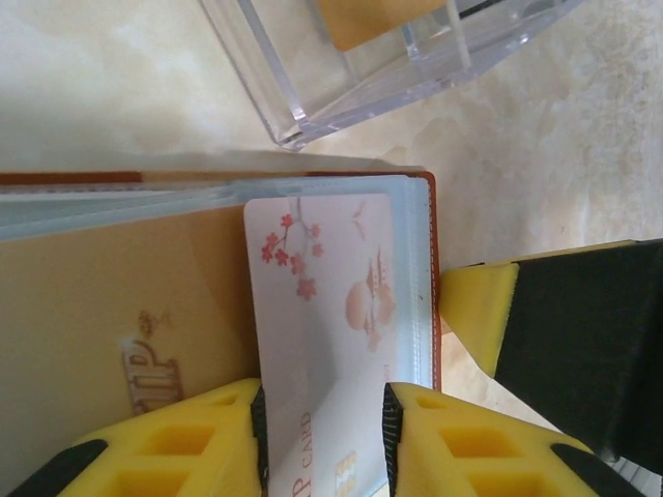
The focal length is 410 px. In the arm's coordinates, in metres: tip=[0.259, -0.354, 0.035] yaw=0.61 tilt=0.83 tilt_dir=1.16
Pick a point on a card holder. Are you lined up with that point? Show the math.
Card holder: pixel (434, 229)
Going straight down, the gripper lands at: (306, 390)
Error right in the image ≈ 0.063 m
Error up in the image ≈ 0.039 m
Image right, in the arm's axes = (cos(yaw), sin(yaw)) = (cos(0.61), sin(0.61)) = (0.820, 0.573)
Image up, in the arm's axes = (-sin(yaw), cos(yaw)) = (-0.573, 0.820)
Move = error right * image right + error up * image up = 0.063 * (0.820, 0.573) + 0.039 * (-0.573, 0.820) = (0.029, 0.068) m
Goal = tip + move = (0.259, -0.354) + (0.029, 0.068) = (0.288, -0.286) m
Length of the move = sqrt(0.029^2 + 0.068^2) = 0.074 m
Lined up (within 0.02 m)? 0.074 >= 0.02, so no
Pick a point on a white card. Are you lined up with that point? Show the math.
White card: pixel (322, 291)
Going straight down, the gripper lands at: (306, 390)
Error right in the image ≈ 0.005 m
Error up in the image ≈ 0.023 m
Image right, in the arm's axes = (cos(yaw), sin(yaw)) = (cos(0.61), sin(0.61)) = (0.820, 0.573)
Image up, in the arm's axes = (-sin(yaw), cos(yaw)) = (-0.573, 0.820)
Move = error right * image right + error up * image up = 0.005 * (0.820, 0.573) + 0.023 * (-0.573, 0.820) = (-0.009, 0.022) m
Goal = tip + move = (0.259, -0.354) + (-0.009, 0.022) = (0.250, -0.332) m
Length of the move = sqrt((-0.009)^2 + 0.022^2) = 0.024 m
Lined up (within 0.02 m)? 0.024 >= 0.02, so no
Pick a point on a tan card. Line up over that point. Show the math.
Tan card: pixel (373, 19)
Going straight down, the gripper lands at: (306, 390)
Error right in the image ≈ 0.012 m
Error up in the image ≈ 0.088 m
Image right, in the arm's axes = (cos(yaw), sin(yaw)) = (cos(0.61), sin(0.61)) = (0.820, 0.573)
Image up, in the arm's axes = (-sin(yaw), cos(yaw)) = (-0.573, 0.820)
Move = error right * image right + error up * image up = 0.012 * (0.820, 0.573) + 0.088 * (-0.573, 0.820) = (-0.041, 0.079) m
Goal = tip + move = (0.259, -0.354) + (-0.041, 0.079) = (0.218, -0.275) m
Length of the move = sqrt((-0.041)^2 + 0.079^2) = 0.089 m
Lined up before moving (within 0.02 m)? 0.089 >= 0.02, so no
